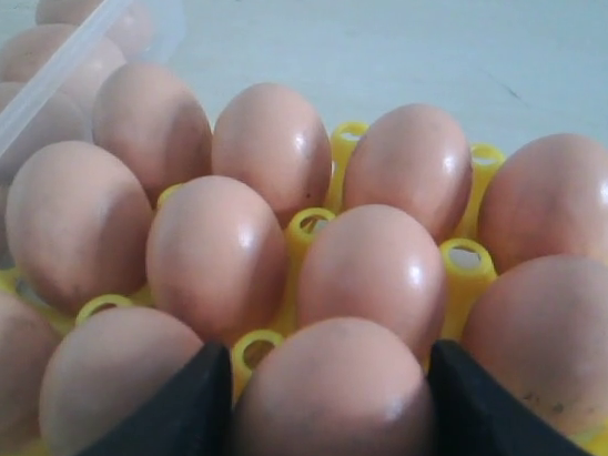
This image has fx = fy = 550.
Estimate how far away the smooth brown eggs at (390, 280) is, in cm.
14.5
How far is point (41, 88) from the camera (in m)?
0.209
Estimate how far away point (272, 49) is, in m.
0.332
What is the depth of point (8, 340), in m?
0.140
